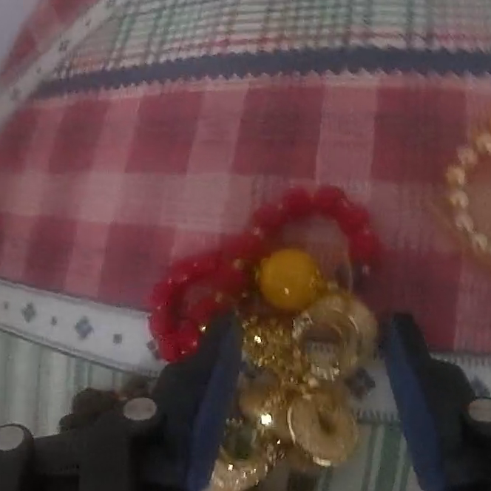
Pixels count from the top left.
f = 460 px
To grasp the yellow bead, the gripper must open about 18 mm.
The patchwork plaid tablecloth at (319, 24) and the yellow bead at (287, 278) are 93 mm apart.
